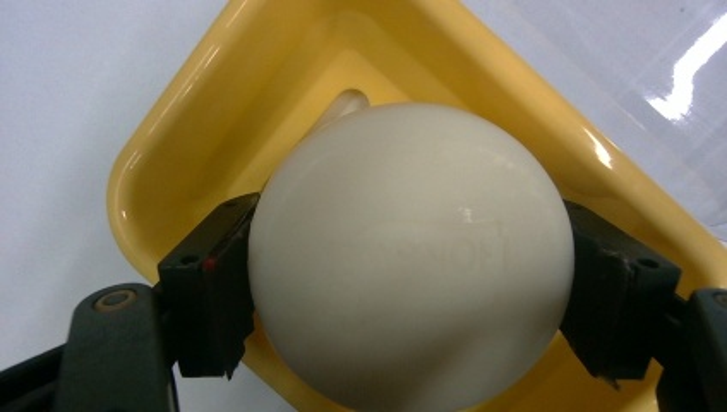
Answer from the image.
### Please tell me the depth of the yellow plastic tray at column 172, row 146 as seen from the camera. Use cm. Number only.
8.7

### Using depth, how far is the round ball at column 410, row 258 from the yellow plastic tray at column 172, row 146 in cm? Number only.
6.1

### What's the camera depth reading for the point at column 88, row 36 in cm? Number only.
12.4

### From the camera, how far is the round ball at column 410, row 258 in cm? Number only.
6.8

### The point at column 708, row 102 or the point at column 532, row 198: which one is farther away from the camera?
point at column 708, row 102

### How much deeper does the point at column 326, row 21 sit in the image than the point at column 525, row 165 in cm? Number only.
3.3

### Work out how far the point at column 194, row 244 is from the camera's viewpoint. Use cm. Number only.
7.3

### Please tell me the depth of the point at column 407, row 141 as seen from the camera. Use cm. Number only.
7.0

